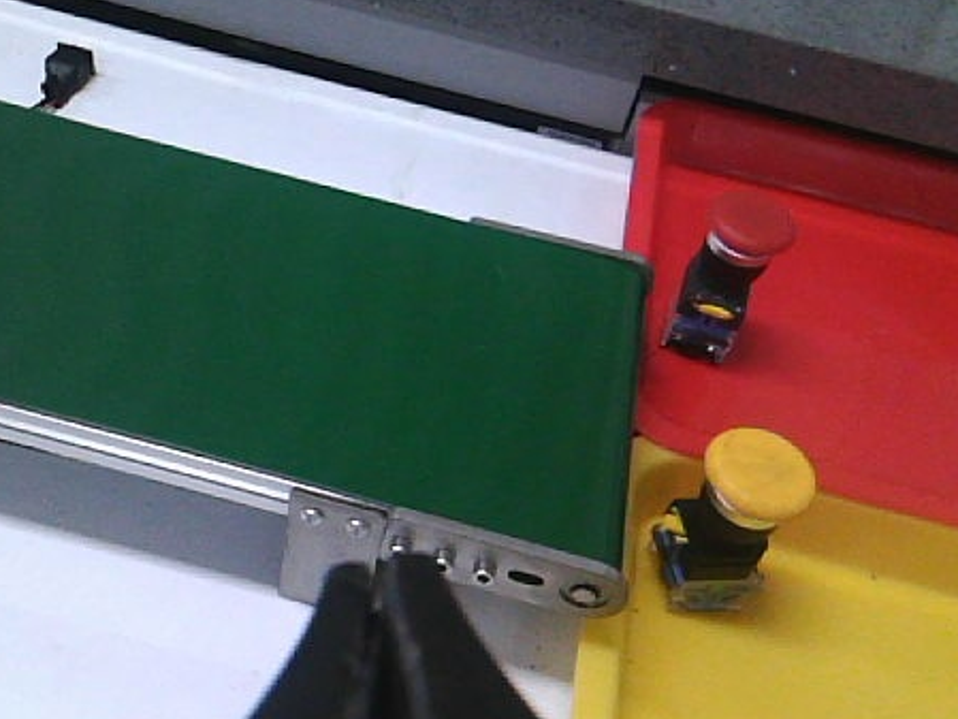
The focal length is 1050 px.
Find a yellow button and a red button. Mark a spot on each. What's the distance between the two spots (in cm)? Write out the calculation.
Yellow button: pixel (762, 481), depth ≈ 35.9 cm
Red button: pixel (749, 220), depth ≈ 45.1 cm
Offset across the image ≈ 10.4 cm
Depth offset = 45.1 - 35.9 = 9.2 cm
Distance = sqrt(offset across the image^2 + depth offset^2) = sqrt(10.4^2 + 9.2^2) = 13.9 cm
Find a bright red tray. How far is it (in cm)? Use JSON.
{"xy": [901, 348], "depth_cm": 51.9}
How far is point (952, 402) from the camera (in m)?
0.497
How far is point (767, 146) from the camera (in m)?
0.577
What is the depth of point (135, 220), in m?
0.417
